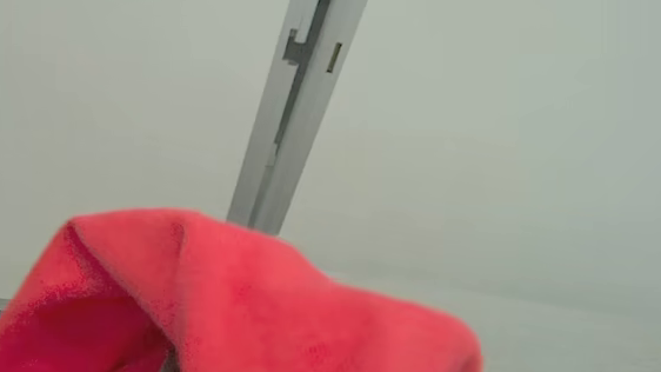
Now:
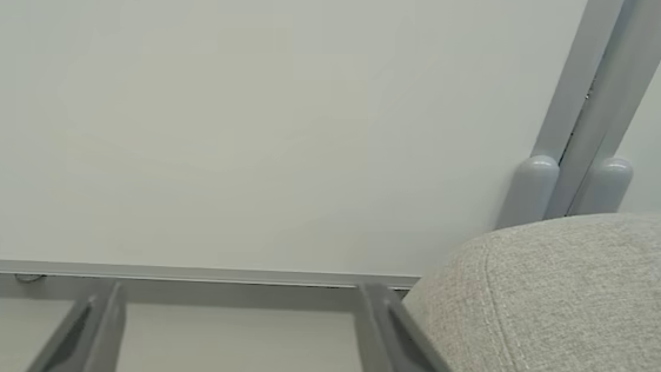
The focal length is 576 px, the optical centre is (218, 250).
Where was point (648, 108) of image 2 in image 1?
[295, 204]
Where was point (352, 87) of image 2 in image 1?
[93, 163]
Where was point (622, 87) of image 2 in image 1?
[277, 188]
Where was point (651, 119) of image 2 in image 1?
[297, 211]
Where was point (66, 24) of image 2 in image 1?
out of view
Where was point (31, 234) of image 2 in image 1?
out of view
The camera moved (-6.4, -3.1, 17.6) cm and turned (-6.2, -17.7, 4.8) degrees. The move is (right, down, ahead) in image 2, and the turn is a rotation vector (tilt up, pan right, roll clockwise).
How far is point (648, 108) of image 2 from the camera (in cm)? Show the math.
Same point in image 1: (295, 204)
Lens distortion: too large to triangulate
Depth by eye ≈ 49.3 cm
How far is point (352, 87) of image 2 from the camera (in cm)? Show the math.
Same point in image 1: (93, 163)
Lens distortion: small
With the camera's turn undone = (93, 163) rotated by (6.2, 17.7, -4.8) degrees = (263, 103)
Shift in x = 263 - 352 = -89 px
Pixels from centre = 263 - 218 = 45 px
Depth = (focal length * move right - pixels from centre * move ahead) / shift = (576 * (-6.4) - 45 * 17.6) / (-89) = (-3686.4 - 792) / (-89) = -4478.4 / (-89) = 50.3 cm
